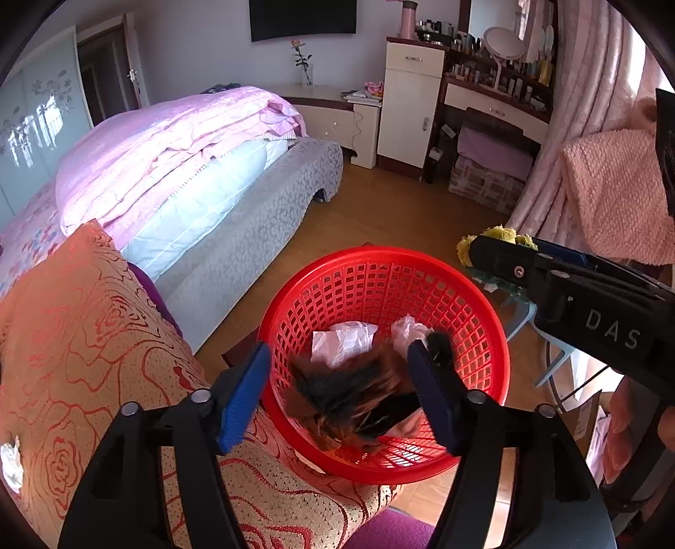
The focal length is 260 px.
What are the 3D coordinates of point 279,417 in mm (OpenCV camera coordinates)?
(-39, 91, 154)

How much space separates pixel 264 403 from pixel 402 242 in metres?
0.961

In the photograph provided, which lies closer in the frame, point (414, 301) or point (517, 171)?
point (414, 301)

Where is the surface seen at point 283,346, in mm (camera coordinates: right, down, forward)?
(-46, 55, 214)

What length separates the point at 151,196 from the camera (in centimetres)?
50.4

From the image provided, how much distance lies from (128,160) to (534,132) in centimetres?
148.3

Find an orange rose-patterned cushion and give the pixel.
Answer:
(84, 337)

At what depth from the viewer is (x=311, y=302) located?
0.803 ft

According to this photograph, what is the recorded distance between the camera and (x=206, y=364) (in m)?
0.719

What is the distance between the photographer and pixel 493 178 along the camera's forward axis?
1.118 m

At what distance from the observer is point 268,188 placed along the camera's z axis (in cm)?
79.6

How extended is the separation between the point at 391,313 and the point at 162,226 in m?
0.599

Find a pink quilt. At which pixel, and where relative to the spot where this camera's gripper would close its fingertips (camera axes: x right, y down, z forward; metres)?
(169, 147), offset (-0.429, -0.377, 0.368)

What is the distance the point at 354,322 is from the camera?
290mm

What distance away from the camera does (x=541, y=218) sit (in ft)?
1.790

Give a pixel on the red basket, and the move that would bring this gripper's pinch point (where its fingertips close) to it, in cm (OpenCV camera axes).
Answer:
(476, 337), offset (13.0, 1.7, 8.4)

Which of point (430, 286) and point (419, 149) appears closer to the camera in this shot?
point (430, 286)

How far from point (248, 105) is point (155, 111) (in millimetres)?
500

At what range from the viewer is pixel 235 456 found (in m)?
0.099

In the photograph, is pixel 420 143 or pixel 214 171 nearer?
pixel 214 171
